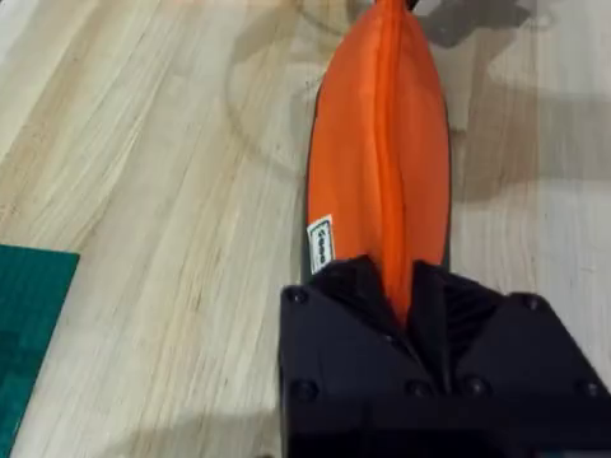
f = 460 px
Tell me the distance from the camera to pixel (x=530, y=225). Round it.
Around 30 cm
Please determine whether pixel (x=513, y=197) is closer to the camera than pixel (x=390, y=215). Yes or no?
No
How far is pixel (x=195, y=330) from me, looking through this camera? Round it.
Around 27 cm
Could you work out the distance between pixel (x=530, y=225) and pixel (x=513, y=197)? Round it.
Around 2 cm
